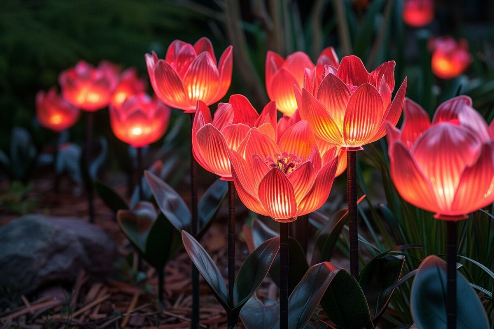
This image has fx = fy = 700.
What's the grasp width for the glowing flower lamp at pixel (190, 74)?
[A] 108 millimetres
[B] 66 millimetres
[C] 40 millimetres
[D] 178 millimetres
A
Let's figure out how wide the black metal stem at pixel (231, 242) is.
7 millimetres
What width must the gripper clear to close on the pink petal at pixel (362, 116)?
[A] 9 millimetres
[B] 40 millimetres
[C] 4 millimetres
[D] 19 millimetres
B
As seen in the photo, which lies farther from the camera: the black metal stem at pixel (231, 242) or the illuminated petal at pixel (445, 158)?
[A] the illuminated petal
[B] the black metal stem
B
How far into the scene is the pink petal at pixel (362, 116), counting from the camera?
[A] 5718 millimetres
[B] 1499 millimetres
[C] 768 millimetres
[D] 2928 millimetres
C
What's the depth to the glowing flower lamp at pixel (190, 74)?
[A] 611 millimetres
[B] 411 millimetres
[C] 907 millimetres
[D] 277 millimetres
C
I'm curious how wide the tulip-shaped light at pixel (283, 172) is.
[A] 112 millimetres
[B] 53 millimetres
A
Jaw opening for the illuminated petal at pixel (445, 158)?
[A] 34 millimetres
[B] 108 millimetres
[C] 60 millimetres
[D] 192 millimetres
C
